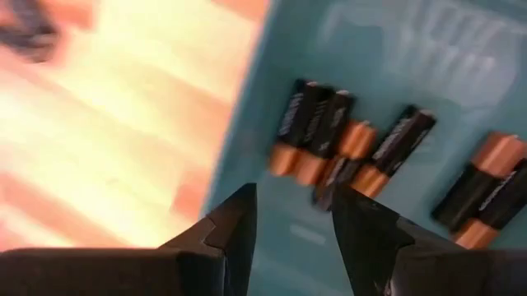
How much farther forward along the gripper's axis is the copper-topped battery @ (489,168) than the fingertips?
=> 0.006 metres ahead.
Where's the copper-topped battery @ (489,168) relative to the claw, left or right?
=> Confirmed: right.
